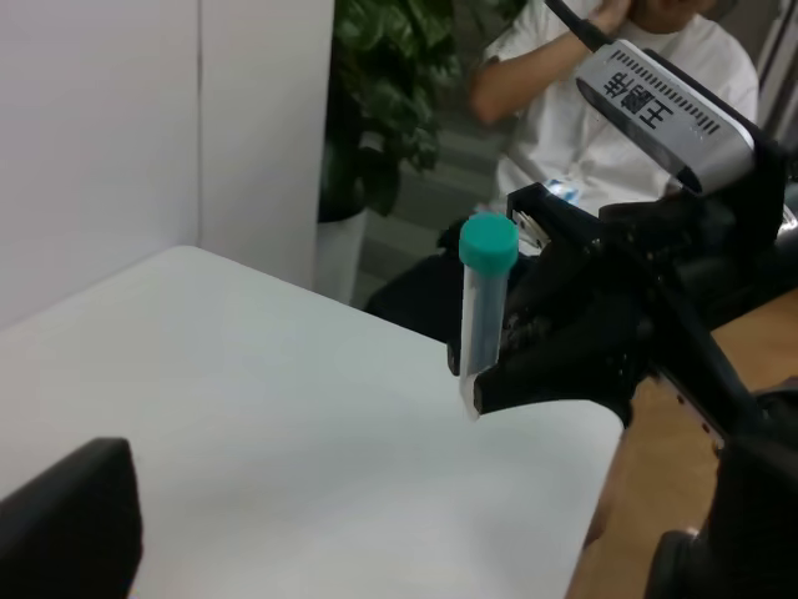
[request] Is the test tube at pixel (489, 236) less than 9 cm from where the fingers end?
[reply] nope
